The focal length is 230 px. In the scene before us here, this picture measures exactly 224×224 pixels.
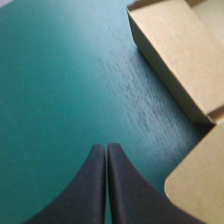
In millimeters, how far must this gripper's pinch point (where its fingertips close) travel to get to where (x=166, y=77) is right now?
276

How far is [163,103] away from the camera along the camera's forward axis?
0.400 m

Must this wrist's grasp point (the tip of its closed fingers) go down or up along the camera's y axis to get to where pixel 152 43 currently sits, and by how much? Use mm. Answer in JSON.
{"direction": "up", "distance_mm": 125}

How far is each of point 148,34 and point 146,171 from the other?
21.6 cm

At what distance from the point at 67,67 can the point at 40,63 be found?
0.062m

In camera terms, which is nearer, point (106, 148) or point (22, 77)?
point (106, 148)

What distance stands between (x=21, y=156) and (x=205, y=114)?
332mm

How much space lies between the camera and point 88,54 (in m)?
0.455

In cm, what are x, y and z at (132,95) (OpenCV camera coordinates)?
(3.7, -2.9, 41.6)

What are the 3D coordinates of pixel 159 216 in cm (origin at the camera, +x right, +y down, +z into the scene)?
(1.2, 2.7, 6.1)

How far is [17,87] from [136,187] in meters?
0.454

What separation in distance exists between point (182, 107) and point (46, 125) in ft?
0.819

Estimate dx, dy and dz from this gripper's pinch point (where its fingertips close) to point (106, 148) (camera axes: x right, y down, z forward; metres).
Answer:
(-0.007, 0.033, 0.256)

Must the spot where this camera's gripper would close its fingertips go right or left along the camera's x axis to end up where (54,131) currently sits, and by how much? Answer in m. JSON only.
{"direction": "left", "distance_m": 0.107}

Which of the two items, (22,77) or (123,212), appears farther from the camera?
(22,77)

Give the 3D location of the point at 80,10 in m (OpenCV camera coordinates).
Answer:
(-0.067, -0.219, 0.485)

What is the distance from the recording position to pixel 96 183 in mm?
81

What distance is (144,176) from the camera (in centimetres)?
38.3

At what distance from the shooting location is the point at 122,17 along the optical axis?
45.7 centimetres

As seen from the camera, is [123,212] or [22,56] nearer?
[123,212]

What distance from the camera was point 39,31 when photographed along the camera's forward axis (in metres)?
0.496

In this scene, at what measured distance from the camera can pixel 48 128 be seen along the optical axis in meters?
0.439

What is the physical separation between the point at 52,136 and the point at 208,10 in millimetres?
362

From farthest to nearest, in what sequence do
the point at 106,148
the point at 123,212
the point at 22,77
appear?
the point at 22,77 > the point at 106,148 > the point at 123,212

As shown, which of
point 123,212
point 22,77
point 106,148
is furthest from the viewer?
point 22,77

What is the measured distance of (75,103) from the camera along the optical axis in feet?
1.437

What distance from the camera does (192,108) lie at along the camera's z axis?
0.343m
